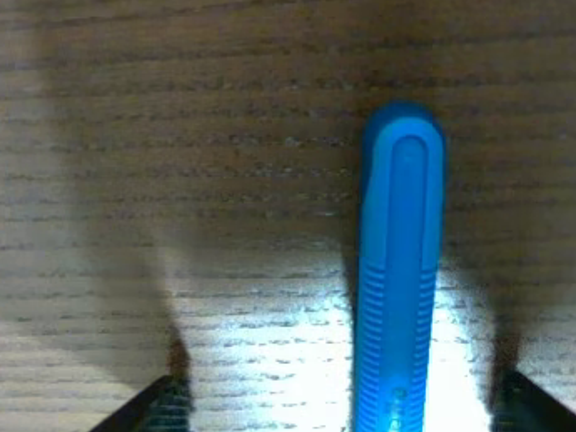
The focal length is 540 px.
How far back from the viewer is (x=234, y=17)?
0.070 m

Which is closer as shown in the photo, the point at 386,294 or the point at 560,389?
the point at 386,294

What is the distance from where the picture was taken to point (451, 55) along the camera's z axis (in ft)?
0.229

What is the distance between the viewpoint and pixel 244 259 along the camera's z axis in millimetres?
85

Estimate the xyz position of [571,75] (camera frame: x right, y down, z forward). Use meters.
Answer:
(0.038, -0.019, 0.069)

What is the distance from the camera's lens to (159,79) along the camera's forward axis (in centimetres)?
7.4

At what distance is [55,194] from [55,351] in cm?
3.0

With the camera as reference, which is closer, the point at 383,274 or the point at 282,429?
the point at 383,274

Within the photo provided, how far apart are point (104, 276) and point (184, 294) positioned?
0.013 metres

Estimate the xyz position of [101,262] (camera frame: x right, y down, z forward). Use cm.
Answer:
(-2.9, 0.7, 8.7)

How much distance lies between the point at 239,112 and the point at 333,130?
0.043ft

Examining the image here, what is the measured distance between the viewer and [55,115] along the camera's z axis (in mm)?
78

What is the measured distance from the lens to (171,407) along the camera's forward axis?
0.290 ft

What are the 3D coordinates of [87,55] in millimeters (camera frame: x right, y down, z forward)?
(-26, -21, 74)

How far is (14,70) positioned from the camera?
75 mm

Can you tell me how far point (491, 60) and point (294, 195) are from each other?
33 mm

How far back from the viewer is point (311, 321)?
0.294 ft

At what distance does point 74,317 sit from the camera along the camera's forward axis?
3.65 inches

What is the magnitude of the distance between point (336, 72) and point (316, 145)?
0.42 inches
